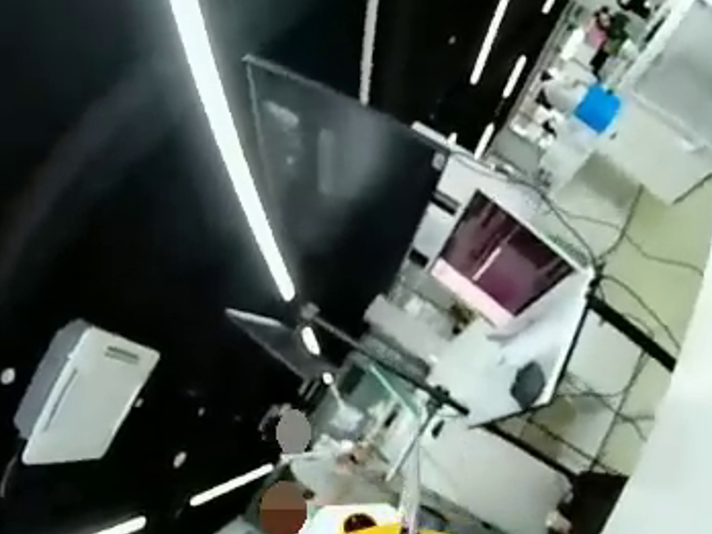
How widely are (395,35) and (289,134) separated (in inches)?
133.48

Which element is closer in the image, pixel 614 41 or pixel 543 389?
pixel 543 389

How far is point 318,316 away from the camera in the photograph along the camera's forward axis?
1.569 metres

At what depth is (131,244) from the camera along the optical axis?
241.8 centimetres

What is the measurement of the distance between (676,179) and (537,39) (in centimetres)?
417.1

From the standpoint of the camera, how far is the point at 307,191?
0.861 meters

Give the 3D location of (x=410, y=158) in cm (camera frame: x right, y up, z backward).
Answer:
(7.3, 15.4, -59.4)

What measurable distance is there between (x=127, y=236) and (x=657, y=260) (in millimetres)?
3271

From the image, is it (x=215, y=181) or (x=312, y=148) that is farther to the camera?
(x=215, y=181)

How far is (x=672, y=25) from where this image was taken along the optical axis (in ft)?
2.417

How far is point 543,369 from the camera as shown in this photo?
1.985 ft

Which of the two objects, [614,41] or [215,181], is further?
[614,41]

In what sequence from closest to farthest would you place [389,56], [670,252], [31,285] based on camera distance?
[31,285] → [670,252] → [389,56]

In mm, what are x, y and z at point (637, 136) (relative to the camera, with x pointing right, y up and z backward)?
(1722, 900, -2234)

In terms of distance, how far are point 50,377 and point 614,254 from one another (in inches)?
161.50

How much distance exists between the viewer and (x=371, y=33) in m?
3.107

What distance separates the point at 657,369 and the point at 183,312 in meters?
3.168

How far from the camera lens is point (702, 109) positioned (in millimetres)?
855

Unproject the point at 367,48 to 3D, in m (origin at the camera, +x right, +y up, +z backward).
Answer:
(0.048, 1.801, -3.230)

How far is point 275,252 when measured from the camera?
140.74 inches

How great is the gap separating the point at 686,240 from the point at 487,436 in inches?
67.32

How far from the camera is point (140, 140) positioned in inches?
82.33

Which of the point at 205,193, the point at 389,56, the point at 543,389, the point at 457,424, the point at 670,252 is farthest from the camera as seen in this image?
the point at 389,56
